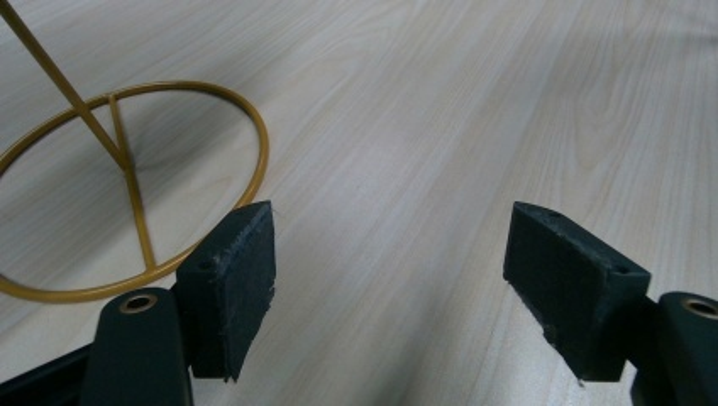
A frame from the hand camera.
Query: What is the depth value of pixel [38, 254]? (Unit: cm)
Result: Approximately 17.8 centimetres.
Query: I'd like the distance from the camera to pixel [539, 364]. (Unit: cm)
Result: 14.1 centimetres or so.
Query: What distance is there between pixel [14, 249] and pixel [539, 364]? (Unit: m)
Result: It's about 0.246 metres.
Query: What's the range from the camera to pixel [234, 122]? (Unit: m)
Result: It's 0.231 metres away.
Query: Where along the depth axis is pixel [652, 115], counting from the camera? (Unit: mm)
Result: Approximately 222 millimetres.
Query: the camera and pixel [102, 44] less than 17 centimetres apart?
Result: no
